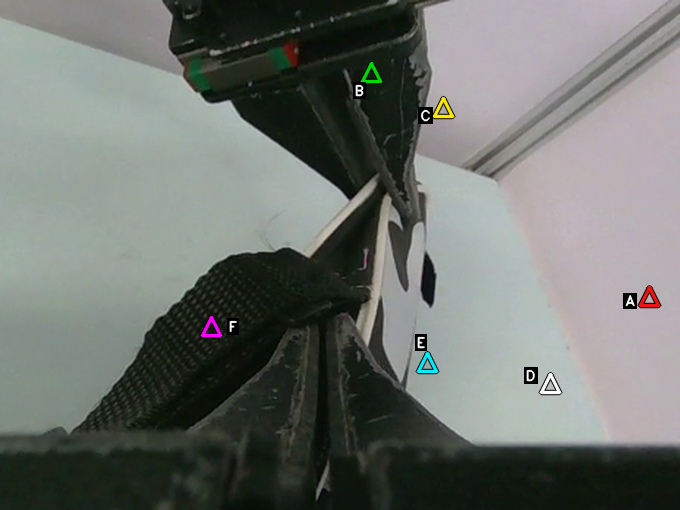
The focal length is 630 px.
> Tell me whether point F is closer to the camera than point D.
yes
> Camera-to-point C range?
67.3cm
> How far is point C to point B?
53.6cm
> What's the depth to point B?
15.8cm
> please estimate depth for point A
62.0cm
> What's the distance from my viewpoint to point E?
49.8cm
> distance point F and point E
38.7cm
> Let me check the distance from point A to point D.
13.4cm
